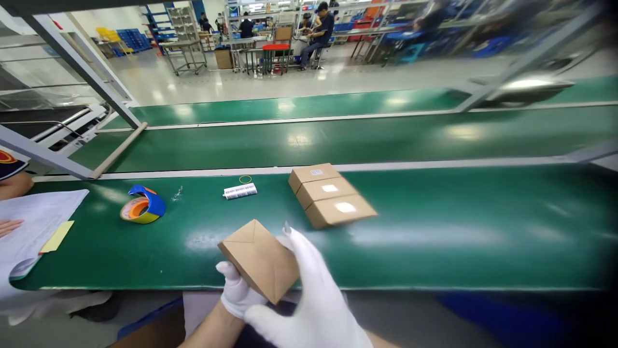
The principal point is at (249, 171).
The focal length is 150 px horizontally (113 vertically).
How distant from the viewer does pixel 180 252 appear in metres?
0.379

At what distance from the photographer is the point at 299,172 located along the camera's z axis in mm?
433

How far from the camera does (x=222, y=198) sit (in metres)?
0.498

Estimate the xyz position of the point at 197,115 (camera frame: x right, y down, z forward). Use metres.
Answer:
(-2.065, -2.940, 5.931)

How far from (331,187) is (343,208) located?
76 millimetres

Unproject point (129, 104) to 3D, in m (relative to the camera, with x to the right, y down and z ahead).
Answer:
(-0.991, -0.729, 1.234)

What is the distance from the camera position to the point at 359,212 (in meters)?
0.325

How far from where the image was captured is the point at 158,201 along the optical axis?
1.632 ft

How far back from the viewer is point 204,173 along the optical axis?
63.5cm

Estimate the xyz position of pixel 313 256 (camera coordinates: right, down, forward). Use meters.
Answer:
(0.076, 0.133, 0.178)

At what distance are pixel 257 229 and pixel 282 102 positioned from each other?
5833mm

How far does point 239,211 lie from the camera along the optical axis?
46.3 centimetres

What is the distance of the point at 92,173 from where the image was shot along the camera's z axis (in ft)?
1.935

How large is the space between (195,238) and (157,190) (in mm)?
277

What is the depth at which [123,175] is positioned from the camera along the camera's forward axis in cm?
64.0
